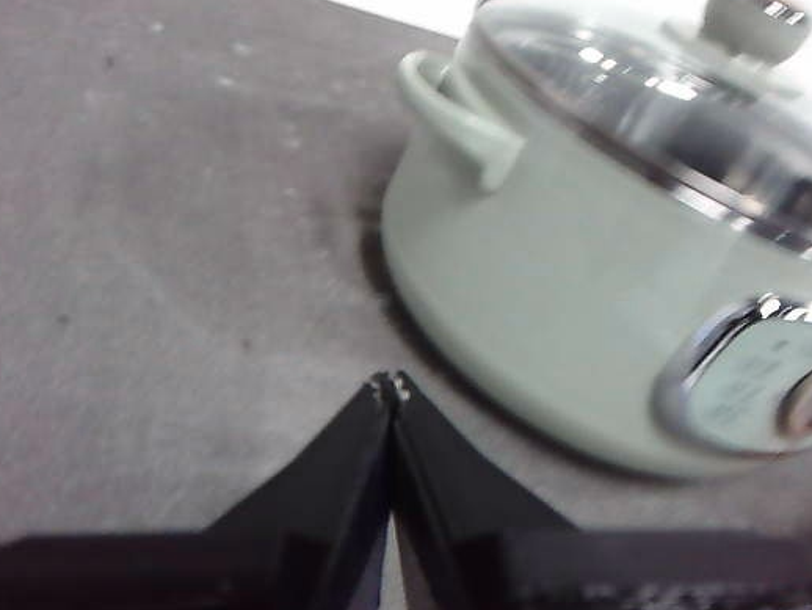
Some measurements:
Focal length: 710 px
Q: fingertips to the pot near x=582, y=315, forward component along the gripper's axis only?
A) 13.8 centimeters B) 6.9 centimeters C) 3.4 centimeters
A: A)
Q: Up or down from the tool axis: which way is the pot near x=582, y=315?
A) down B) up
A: A)
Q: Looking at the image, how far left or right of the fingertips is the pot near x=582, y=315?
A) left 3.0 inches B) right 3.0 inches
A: B)
